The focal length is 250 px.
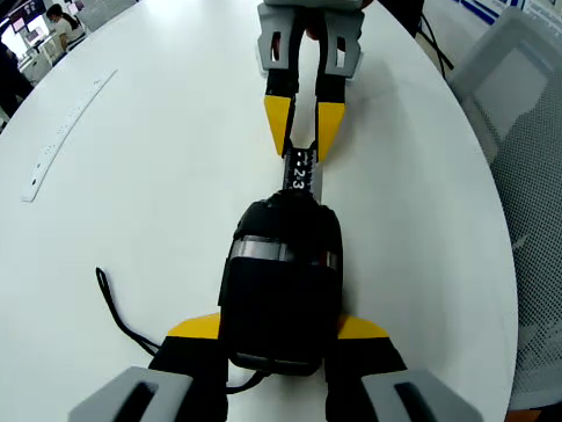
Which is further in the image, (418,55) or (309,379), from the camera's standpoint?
(418,55)

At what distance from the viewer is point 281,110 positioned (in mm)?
174

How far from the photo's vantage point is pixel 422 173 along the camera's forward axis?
19.6 cm

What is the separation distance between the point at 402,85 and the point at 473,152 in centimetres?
12.6

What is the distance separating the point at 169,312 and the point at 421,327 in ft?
0.590

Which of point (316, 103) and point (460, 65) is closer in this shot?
point (316, 103)

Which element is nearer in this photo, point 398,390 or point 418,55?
point 398,390

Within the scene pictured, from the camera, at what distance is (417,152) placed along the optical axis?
20.7cm

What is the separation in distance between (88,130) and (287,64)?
29.8 cm

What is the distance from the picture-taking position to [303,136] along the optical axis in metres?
0.219

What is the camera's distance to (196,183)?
202 millimetres

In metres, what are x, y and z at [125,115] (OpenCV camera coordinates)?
(-0.207, -0.125, 0.260)

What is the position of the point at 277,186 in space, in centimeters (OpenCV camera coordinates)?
(-0.3, -2.0, 19.6)

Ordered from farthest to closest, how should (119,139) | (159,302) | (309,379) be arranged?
(119,139) → (159,302) → (309,379)

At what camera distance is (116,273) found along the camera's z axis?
16.7 centimetres

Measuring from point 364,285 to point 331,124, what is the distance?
12.0 centimetres

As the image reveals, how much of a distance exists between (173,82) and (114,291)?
0.891ft

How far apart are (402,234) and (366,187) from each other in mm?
49

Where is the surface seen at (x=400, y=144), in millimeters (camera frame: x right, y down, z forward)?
(116, -65, 212)

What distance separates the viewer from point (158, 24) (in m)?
0.455

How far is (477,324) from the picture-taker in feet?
0.431

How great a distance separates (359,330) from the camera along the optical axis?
9.0cm

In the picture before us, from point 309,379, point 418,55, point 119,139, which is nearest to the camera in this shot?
point 309,379
